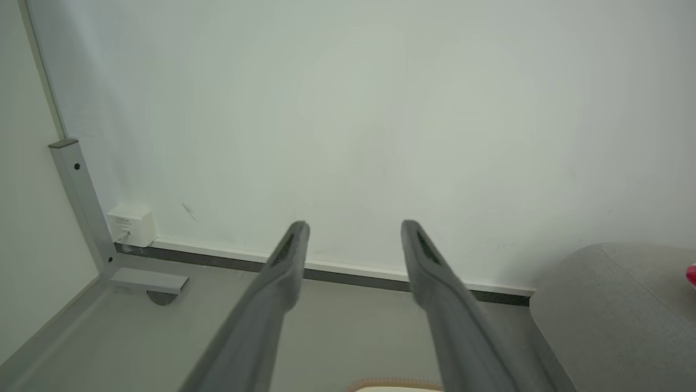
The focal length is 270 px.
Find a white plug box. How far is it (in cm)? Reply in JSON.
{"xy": [131, 219], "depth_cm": 64.6}
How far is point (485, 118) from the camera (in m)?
0.551
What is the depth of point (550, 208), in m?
0.646
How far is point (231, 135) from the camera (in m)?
0.585
